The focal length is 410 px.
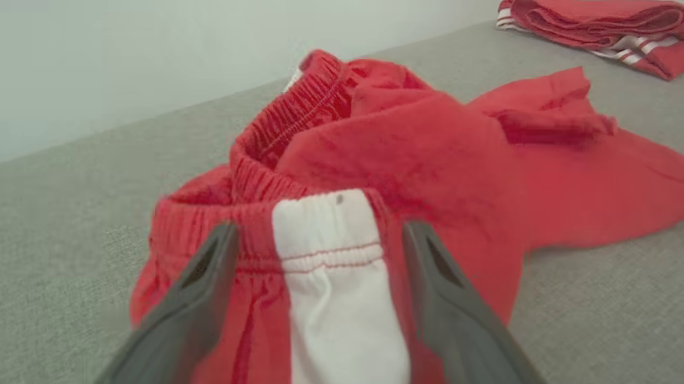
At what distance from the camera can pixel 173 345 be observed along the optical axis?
7.0 cm

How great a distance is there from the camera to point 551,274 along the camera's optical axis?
181mm

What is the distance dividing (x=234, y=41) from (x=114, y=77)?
14.0cm

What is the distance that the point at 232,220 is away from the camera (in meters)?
0.11

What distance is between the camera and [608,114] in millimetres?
295

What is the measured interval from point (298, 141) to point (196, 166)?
114 millimetres

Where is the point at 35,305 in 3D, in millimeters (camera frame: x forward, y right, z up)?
(153, -127, -47)

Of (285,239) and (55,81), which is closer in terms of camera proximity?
(285,239)

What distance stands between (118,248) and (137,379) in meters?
0.14

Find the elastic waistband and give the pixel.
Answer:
(281, 131)

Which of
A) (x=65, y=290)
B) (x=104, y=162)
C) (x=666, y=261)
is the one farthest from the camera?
(x=104, y=162)

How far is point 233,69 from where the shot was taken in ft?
1.62

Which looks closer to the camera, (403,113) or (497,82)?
(403,113)

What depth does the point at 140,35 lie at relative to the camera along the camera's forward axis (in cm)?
41.8

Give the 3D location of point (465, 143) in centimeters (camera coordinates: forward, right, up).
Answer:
(14.4, 4.2, 1.6)

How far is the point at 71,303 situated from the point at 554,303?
0.661ft

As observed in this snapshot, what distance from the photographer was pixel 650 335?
163 millimetres

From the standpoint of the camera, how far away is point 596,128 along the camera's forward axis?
19.7cm
